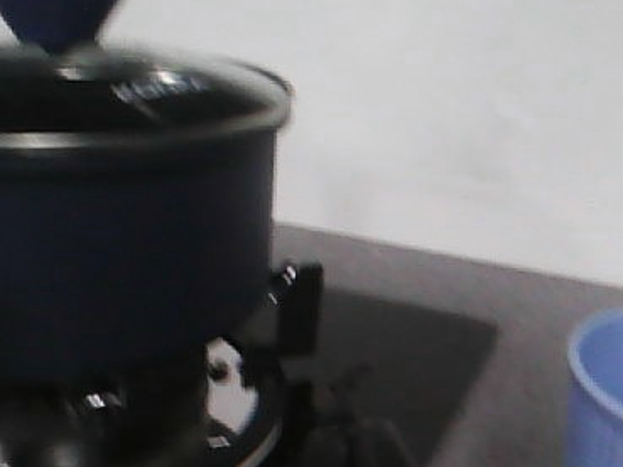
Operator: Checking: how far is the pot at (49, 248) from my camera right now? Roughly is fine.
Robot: I'd estimate 25 centimeters.
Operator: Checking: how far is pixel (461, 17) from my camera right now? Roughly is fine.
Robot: I'd estimate 50 centimeters.
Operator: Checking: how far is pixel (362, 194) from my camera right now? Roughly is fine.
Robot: I'd estimate 56 centimeters.
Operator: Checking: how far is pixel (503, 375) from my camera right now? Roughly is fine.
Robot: I'd estimate 42 centimeters.
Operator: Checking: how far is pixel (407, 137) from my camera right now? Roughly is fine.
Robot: I'd estimate 54 centimeters.
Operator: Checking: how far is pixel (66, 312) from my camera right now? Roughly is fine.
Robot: I'd estimate 26 centimeters.
